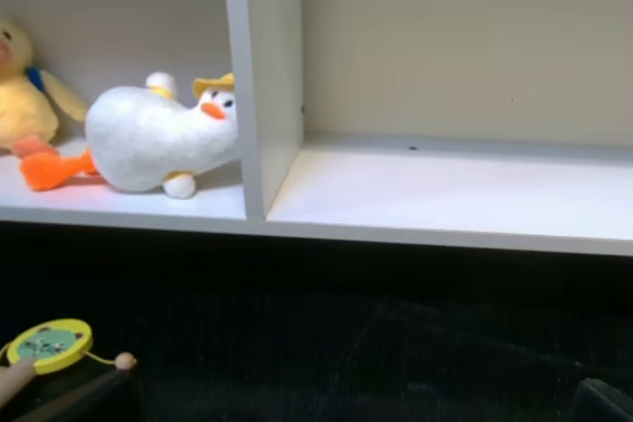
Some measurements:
In gripper-forward terms, how far away is the yellow duck plush from the tips (cm)?
Answer:
31.7 centimeters
The yellow duck plush sits on which side of the fingers, left or right?
Answer:
left
